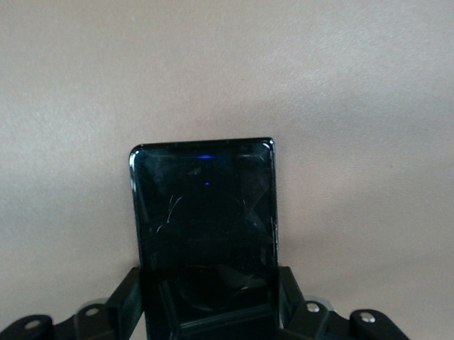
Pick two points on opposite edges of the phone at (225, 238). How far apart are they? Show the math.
Physical span ~ 7.0 cm
Endpoints: (138, 242), (276, 237)
Span in pixels = sqrt((276 - 138)**2 + (242 - 237)**2) = 138 px
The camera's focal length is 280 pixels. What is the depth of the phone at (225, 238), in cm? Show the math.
Distance = focal length * physical span / span in pixels = 280 * 7.0 / 138 = 14.2 cm
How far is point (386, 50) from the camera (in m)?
0.14
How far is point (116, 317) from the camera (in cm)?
11.8
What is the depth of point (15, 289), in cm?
14.2
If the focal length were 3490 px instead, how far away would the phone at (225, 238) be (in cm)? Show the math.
Distance = focal length * physical span / span in pixels = 3490 * 7.0 / 138 = 177.0 cm
